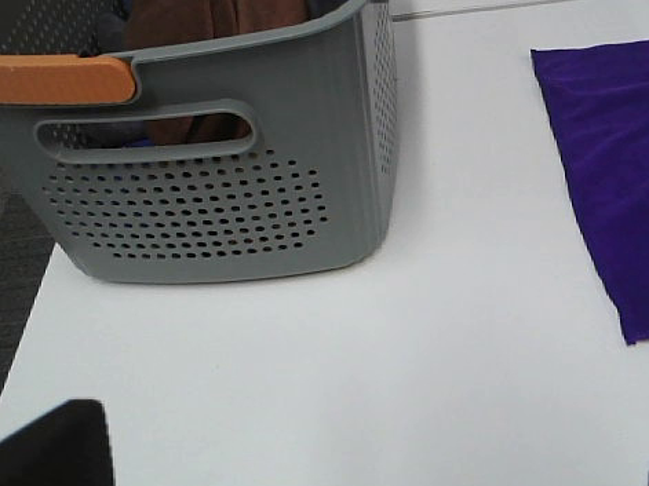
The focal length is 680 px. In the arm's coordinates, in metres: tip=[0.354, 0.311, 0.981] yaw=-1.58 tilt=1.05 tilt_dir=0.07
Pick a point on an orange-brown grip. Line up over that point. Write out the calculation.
Orange-brown grip: pixel (35, 79)
Spot straight below the gripper: below the picture
Gap right in the picture ≈ -0.177 m
Gap up in the picture ≈ 0.230 m
Picture right, in the arm's axes = (cos(yaw), sin(yaw)) = (cos(-1.58), sin(-1.58)) = (-0.009, -1.000)
Picture up, in the arm's axes = (-sin(yaw), cos(yaw)) = (1.000, -0.009)
Move = gap right * picture right + gap up * picture up = -0.177 * (-0.009, -1.000) + 0.230 * (1.000, -0.009) = (0.232, 0.175) m
New position = tip + move = (0.354, 0.311) + (0.232, 0.175) = (0.586, 0.486) m
Distance to move = sqrt(0.232^2 + 0.175^2) = 0.291 m
Lined up already (within 0.02 m)? 0.291 >= 0.02, so no
